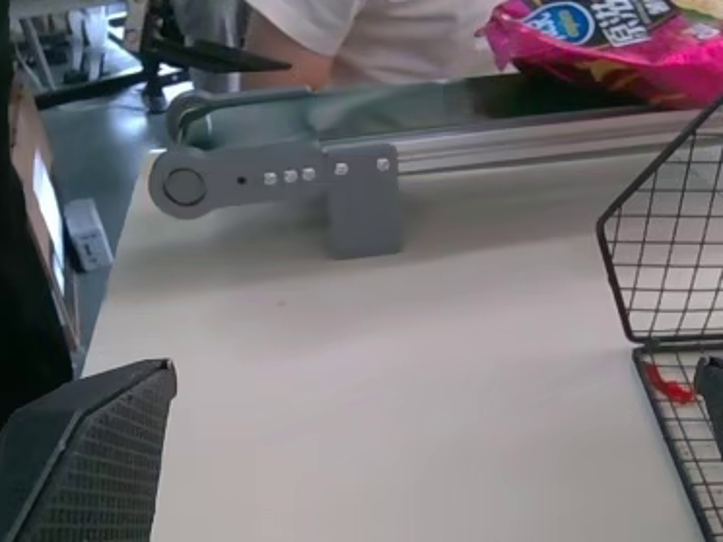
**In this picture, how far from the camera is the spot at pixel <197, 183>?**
~437 mm.

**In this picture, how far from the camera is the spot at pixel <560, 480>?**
~304 mm.

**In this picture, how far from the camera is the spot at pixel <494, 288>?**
~429 mm.

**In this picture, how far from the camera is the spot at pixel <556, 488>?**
~301 mm.

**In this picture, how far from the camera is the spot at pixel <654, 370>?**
~355 mm.

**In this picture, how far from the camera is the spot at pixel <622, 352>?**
~371 mm.

